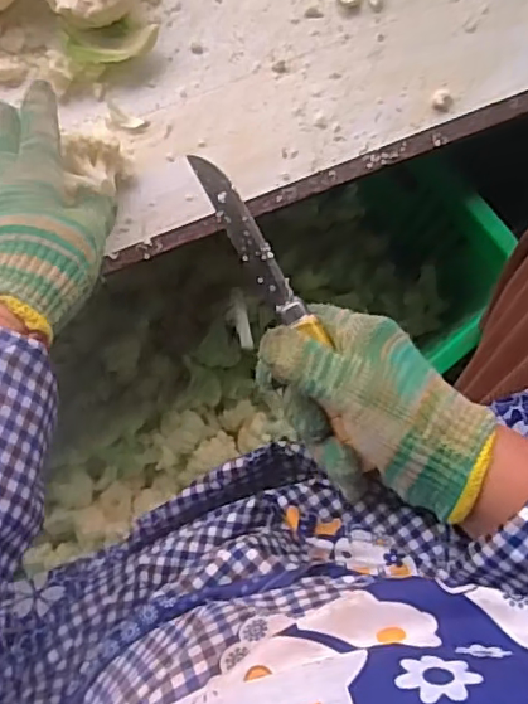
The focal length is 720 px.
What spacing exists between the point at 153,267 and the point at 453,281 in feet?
0.97

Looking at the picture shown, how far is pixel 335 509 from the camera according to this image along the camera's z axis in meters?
0.40

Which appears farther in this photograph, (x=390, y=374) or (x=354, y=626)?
(x=390, y=374)

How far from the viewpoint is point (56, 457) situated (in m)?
0.68

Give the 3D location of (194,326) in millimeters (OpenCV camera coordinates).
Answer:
(-71, -27, 739)

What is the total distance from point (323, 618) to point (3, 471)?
15.5 cm

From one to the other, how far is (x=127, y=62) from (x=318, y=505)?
33.0 centimetres

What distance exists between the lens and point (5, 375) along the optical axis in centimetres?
32.6

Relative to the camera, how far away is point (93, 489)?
69.6cm

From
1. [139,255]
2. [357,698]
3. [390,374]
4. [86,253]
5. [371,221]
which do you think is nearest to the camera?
[357,698]

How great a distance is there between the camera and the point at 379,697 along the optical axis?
0.659 ft

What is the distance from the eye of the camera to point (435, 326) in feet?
2.40

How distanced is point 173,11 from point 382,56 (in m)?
0.15

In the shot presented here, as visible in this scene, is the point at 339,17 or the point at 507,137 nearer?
the point at 339,17

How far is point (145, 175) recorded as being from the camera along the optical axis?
49.6cm

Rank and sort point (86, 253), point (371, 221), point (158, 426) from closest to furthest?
point (86, 253) < point (158, 426) < point (371, 221)

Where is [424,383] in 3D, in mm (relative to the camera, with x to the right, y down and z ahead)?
(77, 15, 341)

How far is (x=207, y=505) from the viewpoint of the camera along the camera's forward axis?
43.4 cm

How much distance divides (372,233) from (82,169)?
0.38m

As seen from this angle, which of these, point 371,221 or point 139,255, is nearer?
point 139,255

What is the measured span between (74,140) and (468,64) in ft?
0.94

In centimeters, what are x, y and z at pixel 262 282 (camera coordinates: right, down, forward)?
(-0.1, -3.7, 37.6)

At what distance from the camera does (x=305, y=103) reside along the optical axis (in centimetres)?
50.3
